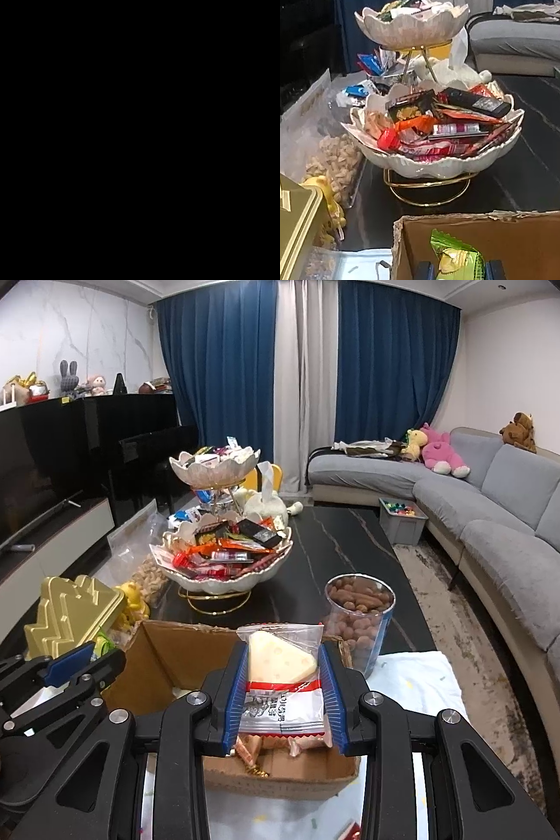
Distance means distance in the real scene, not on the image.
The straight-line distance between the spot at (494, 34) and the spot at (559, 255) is 166.9 cm.
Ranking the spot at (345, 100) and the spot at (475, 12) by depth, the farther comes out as the spot at (475, 12).
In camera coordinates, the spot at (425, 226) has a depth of 22.7 cm.
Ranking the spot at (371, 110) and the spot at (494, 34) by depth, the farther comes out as the spot at (494, 34).
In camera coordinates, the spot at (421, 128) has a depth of 43.5 cm.
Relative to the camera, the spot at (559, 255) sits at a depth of 24.0 cm.
